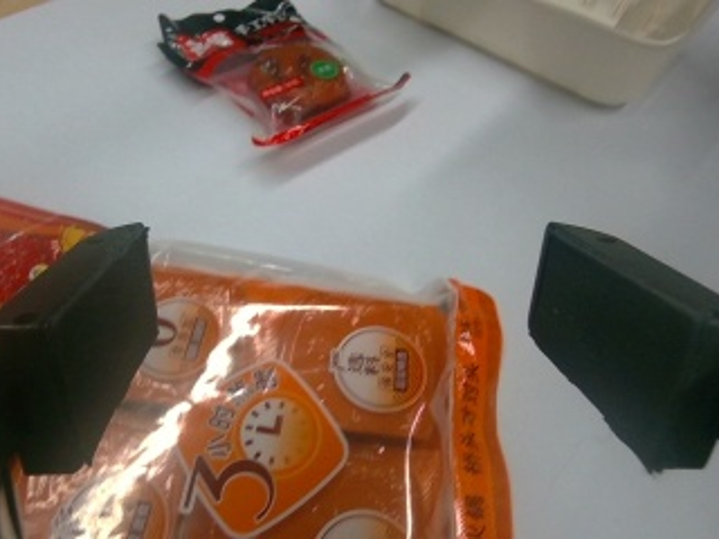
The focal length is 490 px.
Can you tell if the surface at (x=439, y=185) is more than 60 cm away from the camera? Nope
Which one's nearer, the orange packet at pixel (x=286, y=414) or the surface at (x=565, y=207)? orange packet at pixel (x=286, y=414)
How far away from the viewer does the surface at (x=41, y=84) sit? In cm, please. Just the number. 29.2
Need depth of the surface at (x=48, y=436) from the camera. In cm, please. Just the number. 6.6
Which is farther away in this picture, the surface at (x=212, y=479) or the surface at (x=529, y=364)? surface at (x=529, y=364)
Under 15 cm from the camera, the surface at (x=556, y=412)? Nope
